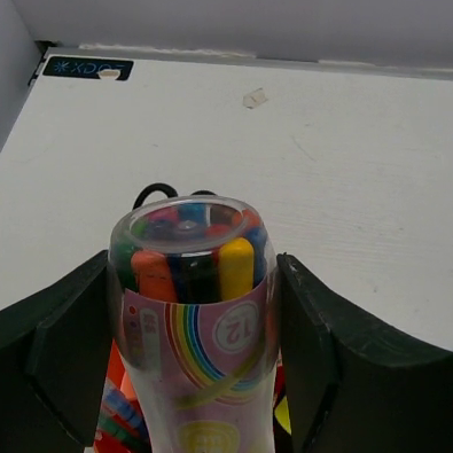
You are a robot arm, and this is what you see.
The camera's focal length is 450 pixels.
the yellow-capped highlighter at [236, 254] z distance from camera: 113 mm
